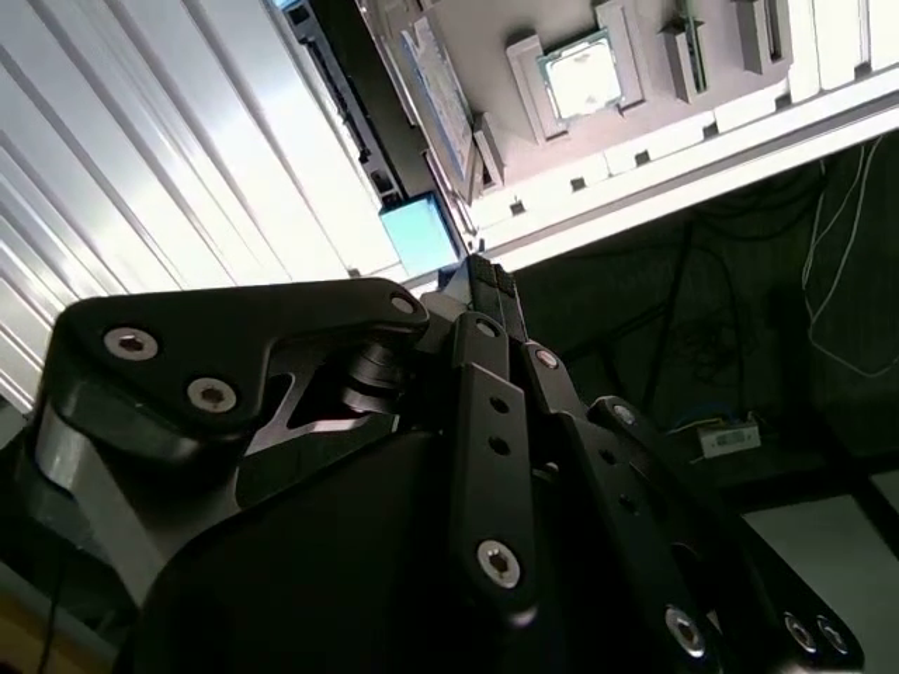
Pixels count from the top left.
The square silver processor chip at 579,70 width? 1.4 in
